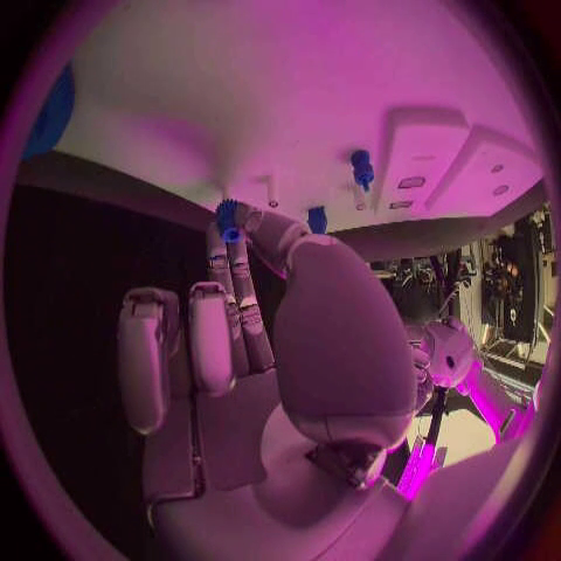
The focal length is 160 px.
Give me the range from the camera to point (333, 222). I need it in cm. Leave out the unit.
Answer:
20
depth from camera for point (163, 136)
I need it in cm. Leave out the unit.
Answer:
6
Any idea how far point (159, 178) is from point (260, 202)? I need it in cm. Leave out the unit.
Answer:
9
Estimate depth: point (159, 180). I need it in cm. Leave out the unit.
Answer:
9
